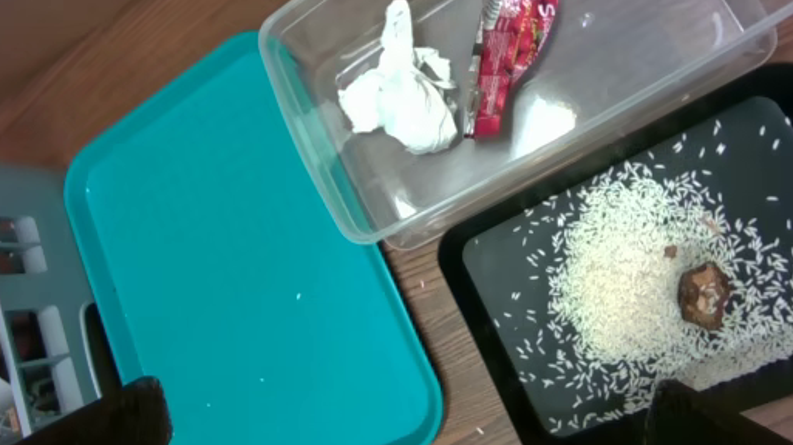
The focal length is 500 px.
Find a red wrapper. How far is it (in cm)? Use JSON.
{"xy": [521, 5], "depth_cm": 38.1}
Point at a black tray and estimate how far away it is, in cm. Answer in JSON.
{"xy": [792, 90], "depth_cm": 33.1}
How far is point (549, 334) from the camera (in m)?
0.38
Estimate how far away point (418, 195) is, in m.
0.42
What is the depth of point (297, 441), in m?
0.45
